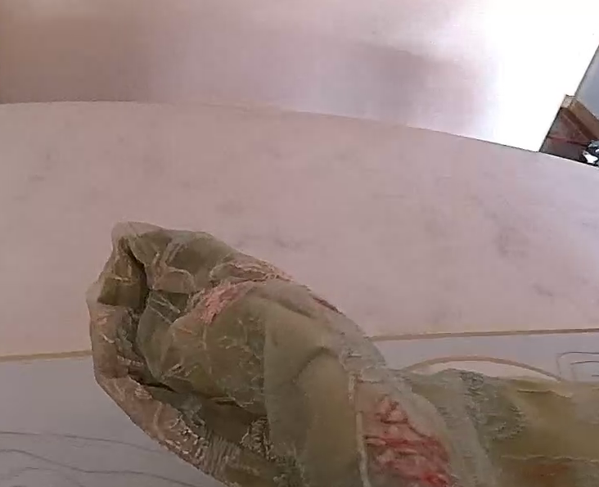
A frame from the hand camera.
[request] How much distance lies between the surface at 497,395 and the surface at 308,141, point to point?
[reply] Around 0.289m, point to point.
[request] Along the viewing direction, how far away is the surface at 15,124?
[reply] The surface at 15,124 sits about 0.470m away.
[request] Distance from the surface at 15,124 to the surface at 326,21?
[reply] Around 0.745m, point to point.
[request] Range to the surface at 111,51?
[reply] Estimated at 1.025m.
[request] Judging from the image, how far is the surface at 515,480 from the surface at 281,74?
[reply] About 0.985m apart.
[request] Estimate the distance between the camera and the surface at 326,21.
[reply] 1.092m, roughly.
